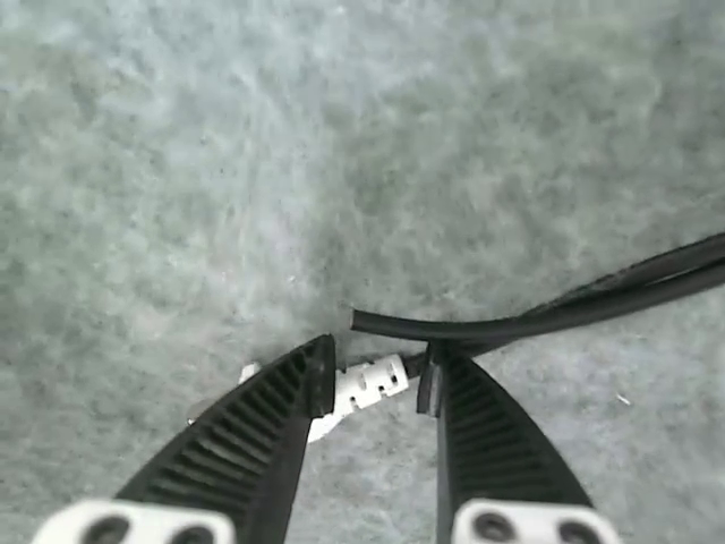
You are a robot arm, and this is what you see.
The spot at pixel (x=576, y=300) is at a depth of 11.9 cm.
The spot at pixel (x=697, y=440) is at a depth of 13.4 cm.
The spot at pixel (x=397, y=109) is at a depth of 10.4 cm.
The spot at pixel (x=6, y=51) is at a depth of 10.2 cm.
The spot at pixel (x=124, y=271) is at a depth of 12.1 cm.
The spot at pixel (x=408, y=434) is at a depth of 13.7 cm.
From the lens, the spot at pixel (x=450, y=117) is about 10.4 cm away.
